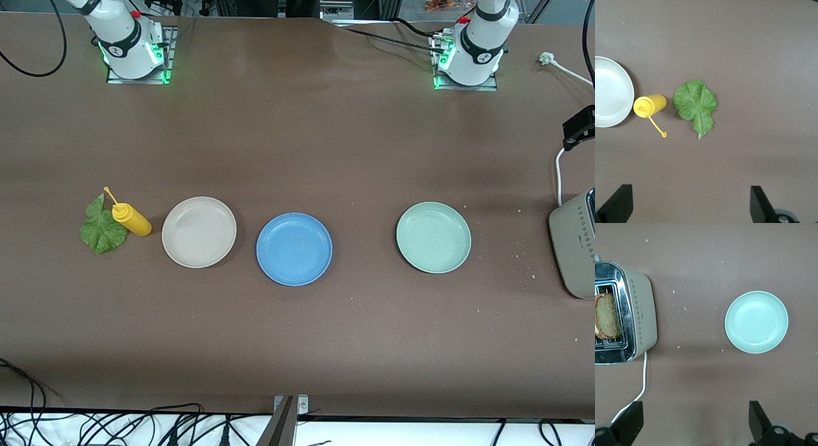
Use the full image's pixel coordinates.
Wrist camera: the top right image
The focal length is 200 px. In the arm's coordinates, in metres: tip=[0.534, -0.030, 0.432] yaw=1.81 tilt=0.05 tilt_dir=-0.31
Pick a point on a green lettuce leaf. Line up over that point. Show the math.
Green lettuce leaf: pixel (696, 103)
Going straight down, the gripper lands at: (704, 115)
Gap right in the picture ≈ -0.025 m
Gap up in the picture ≈ 0.034 m
Picture right, in the arm's axes = (cos(yaw), sin(yaw)) = (cos(1.81), sin(1.81)) = (-0.237, 0.972)
Picture up, in the arm's axes = (-sin(yaw), cos(yaw)) = (-0.972, -0.237)
Move = gap right · picture right + gap up · picture up = -0.025 · (-0.237, 0.972) + 0.034 · (-0.972, -0.237) = (-0.027, -0.032) m
Goal = tip + move = (0.534, -0.030) + (-0.027, -0.032) = (0.507, -0.062) m
Length of the move = √((-0.027)² + (-0.032)²) = 0.042 m
Lined up already (within 0.02 m)? 0.042 ≥ 0.02, so no
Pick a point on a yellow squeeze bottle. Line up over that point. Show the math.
Yellow squeeze bottle: pixel (649, 105)
Going straight down, the gripper lands at: (704, 115)
Gap right in the picture ≈ -0.117 m
Gap up in the picture ≈ 0.042 m
Picture right, in the arm's axes = (cos(yaw), sin(yaw)) = (cos(1.81), sin(1.81)) = (-0.237, 0.972)
Picture up, in the arm's axes = (-sin(yaw), cos(yaw)) = (-0.972, -0.237)
Move = gap right · picture right + gap up · picture up = -0.117 · (-0.237, 0.972) + 0.042 · (-0.972, -0.237) = (-0.013, -0.124) m
Goal = tip + move = (0.534, -0.030) + (-0.013, -0.124) = (0.521, -0.154) m
Length of the move = √((-0.013)² + (-0.124)²) = 0.125 m
Lined up already (within 0.02 m)? 0.125 ≥ 0.02, so no
